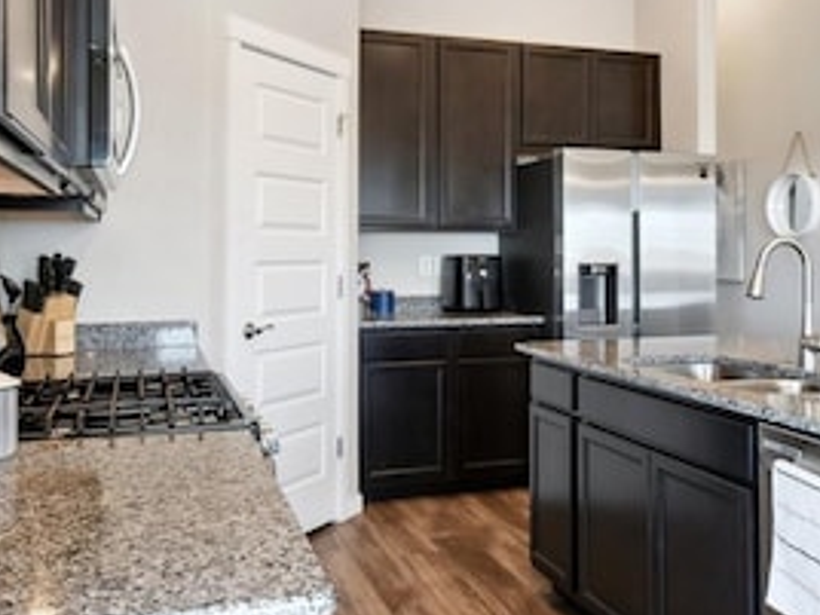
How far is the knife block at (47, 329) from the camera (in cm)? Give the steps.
Endpoints: (50, 294), (50, 357)
True size ≈ 19.6 cm
Size in the image = 357 − 294 = 63 px
Focal length ≈ 920 px
Depth = focal length × true size / size in the image = 920 × 19.6 / 63 = 286.2 cm
